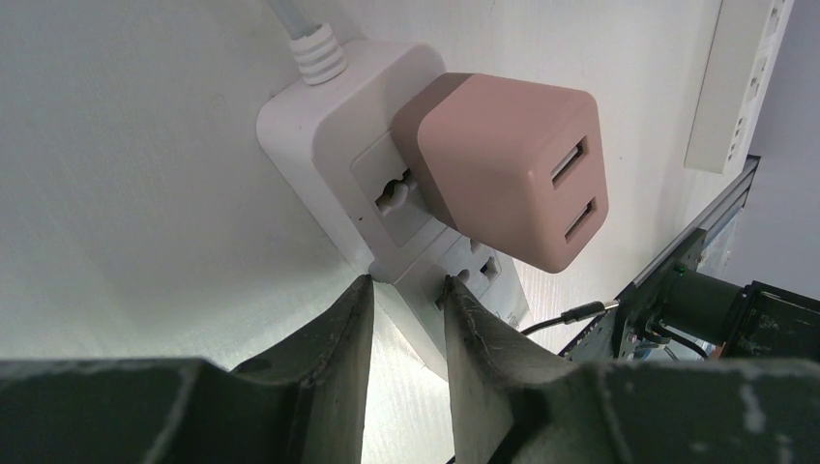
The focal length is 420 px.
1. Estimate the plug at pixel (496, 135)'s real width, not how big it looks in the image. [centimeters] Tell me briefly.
Around 5.1 centimetres across.
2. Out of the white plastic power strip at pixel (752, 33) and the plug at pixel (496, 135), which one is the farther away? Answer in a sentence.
The white plastic power strip sits farther back.
